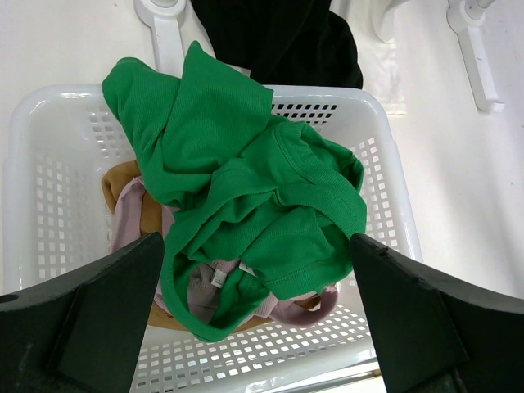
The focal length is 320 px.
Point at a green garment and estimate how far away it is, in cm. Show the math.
Pixel: (264, 194)
Edges: (211, 58), (283, 299)
Apparent size = sqrt((283 - 211)**2 + (299 - 58)**2) = 252 px
Physical size ~ 21.5 cm
Distance = focal length * physical size / apparent size = 320 * 21.5 / 252 = 27.3 cm
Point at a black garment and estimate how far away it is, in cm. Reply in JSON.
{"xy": [290, 41], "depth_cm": 33.7}
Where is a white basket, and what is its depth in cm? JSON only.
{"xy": [68, 138], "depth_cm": 29.0}
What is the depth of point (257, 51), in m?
0.382
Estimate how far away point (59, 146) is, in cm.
28.4
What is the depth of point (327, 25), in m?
0.382
